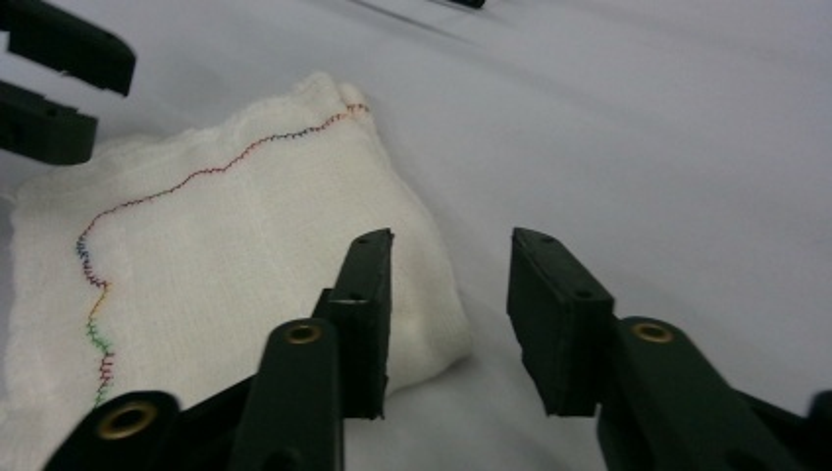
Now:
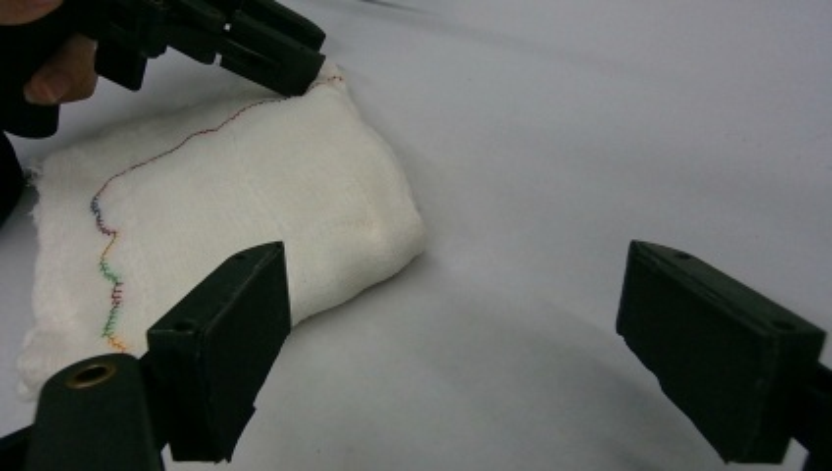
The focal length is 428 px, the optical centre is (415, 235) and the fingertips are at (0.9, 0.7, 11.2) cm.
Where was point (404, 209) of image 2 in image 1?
[448, 305]
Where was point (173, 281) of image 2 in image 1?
[175, 362]
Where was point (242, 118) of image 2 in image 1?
[253, 157]
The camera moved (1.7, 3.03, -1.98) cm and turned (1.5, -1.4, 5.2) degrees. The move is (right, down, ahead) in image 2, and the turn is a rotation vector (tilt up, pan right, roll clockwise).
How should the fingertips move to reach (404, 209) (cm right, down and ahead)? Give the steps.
In image 1: (448, 305)
Lens distortion: small
Without the rotation = (448, 305) rotated by (-1.5, 1.4, -5.2) degrees = (465, 313)
Disparity in y = 313 - 209 = 104 px
Pixels from centre = 313 - 235 = 78 px
Depth = (focal length * move down - pixels from centre * move ahead) / disparity = (428 * 3.03 - 78 * (-1.98)) / 104 = (1296.84 - (-154.44)) / 104 = 1451.28 / 104 = 14.0 cm
Right of the camera = (x - centre x) * depth / focal length = (404 - 415) * 14.0 / 428 = -0.4 cm
Down from the camera = (y - centre y) * depth / focal length = (209 - 235) * 14.0 / 428 = -0.9 cm
From the fingertips = (right, down, depth) - fingertips = (-0.4, -0.9, 14.0) - (0.9, 0.7, 11.2) = (-1.3, -1.6, 2.8) cm
Is that point where the fingertips would close? no
